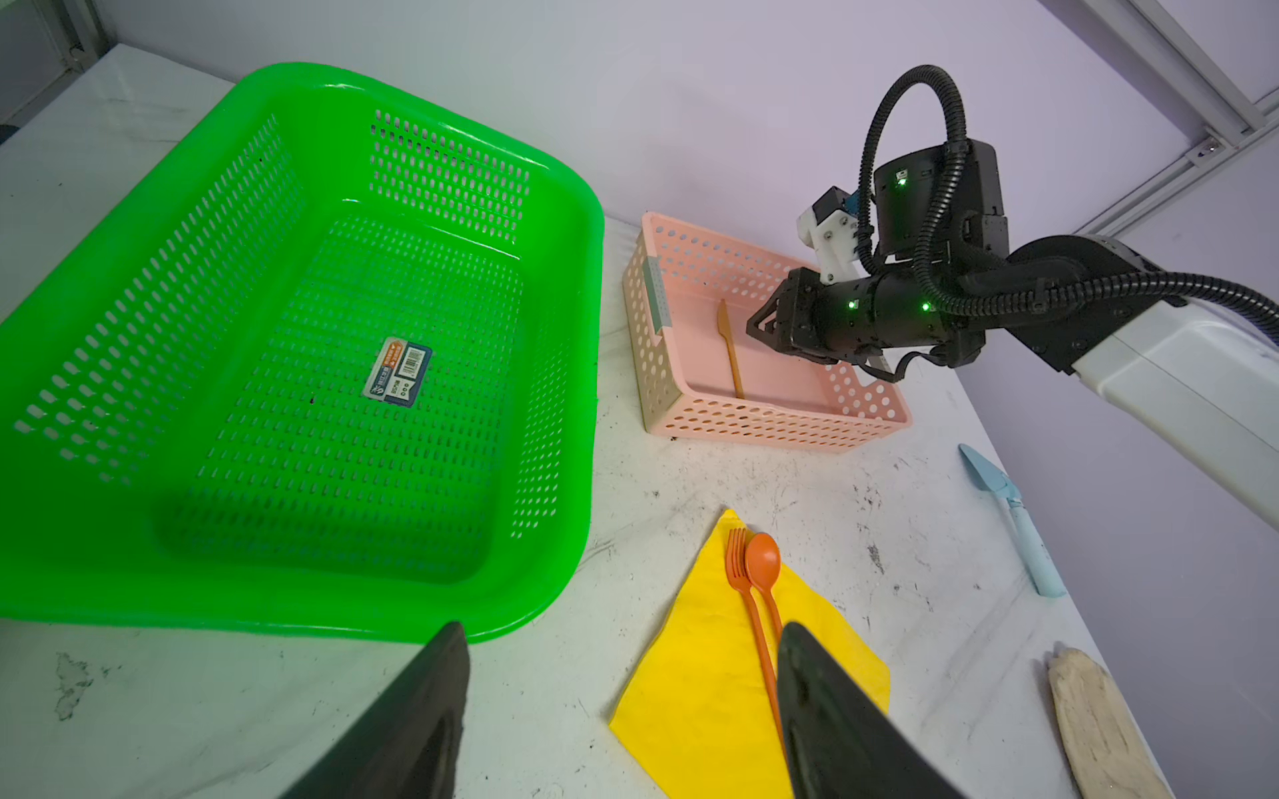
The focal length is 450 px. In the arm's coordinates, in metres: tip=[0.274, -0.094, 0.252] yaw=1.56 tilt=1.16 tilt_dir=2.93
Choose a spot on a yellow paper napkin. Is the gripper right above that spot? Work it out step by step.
Yellow paper napkin: pixel (698, 678)
Going straight down, the gripper lands at: (461, 723)
Gap right in the picture ≈ 0.162 m
Gap up in the picture ≈ 0.027 m
Picture right, in the arm's axes = (cos(yaw), sin(yaw)) = (cos(1.56), sin(1.56)) = (0.011, 1.000)
Picture up, in the arm's axes = (-sin(yaw), cos(yaw)) = (-1.000, 0.011)
Move = gap right × picture right + gap up × picture up = 0.162 × (0.011, 1.000) + 0.027 × (-1.000, 0.011) = (-0.025, 0.162) m
Goal = tip + move = (0.274, -0.094) + (-0.025, 0.162) = (0.249, 0.068) m
Length of the move = √((-0.025)² + 0.162²) = 0.164 m
Lined up (within 0.02 m)? 0.164 ≥ 0.02, so no
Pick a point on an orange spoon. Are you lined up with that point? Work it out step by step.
Orange spoon: pixel (763, 556)
Going straight down, the gripper lands at: (461, 723)
Gap right in the picture ≈ 0.228 m
Gap up in the picture ≈ 0.112 m
Picture right, in the arm's axes = (cos(yaw), sin(yaw)) = (cos(1.56), sin(1.56)) = (0.011, 1.000)
Picture up, in the arm's axes = (-sin(yaw), cos(yaw)) = (-1.000, 0.011)
Move = gap right × picture right + gap up × picture up = 0.228 × (0.011, 1.000) + 0.112 × (-1.000, 0.011) = (-0.109, 0.229) m
Goal = tip + move = (0.274, -0.094) + (-0.109, 0.229) = (0.165, 0.135) m
Length of the move = √((-0.109)² + 0.229²) = 0.254 m
Lined up (within 0.02 m)? 0.254 ≥ 0.02, so no
